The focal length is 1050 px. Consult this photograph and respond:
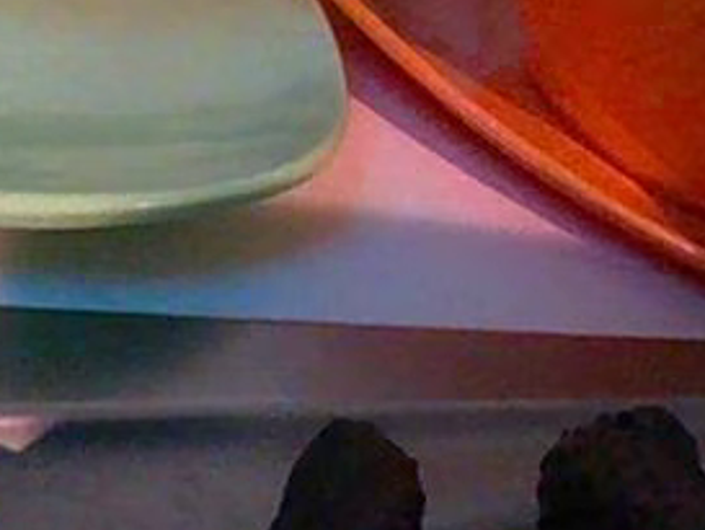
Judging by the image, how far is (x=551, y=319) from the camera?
0.639ft

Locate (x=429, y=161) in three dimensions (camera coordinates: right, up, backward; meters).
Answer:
(0.017, 0.021, -0.224)

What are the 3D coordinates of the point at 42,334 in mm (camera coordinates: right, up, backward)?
(-36, -8, -124)

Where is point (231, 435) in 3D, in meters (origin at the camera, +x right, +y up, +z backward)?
(-0.015, -0.021, -0.127)

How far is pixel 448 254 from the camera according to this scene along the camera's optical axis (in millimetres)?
195

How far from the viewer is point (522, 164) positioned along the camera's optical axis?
23.4cm

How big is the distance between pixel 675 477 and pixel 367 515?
0.027 meters

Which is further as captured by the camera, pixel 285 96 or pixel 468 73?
pixel 468 73

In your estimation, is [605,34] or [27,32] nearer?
[27,32]

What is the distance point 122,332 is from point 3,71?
0.041 m

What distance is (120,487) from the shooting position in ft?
0.369

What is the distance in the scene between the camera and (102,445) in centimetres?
11.6

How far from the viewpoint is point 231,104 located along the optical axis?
0.544 feet

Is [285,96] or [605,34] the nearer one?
[285,96]

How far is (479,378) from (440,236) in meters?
0.042

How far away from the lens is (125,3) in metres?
0.178

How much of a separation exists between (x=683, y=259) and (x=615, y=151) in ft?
0.127

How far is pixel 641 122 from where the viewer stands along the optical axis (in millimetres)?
245

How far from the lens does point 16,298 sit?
127 mm

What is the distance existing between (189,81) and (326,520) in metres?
0.094
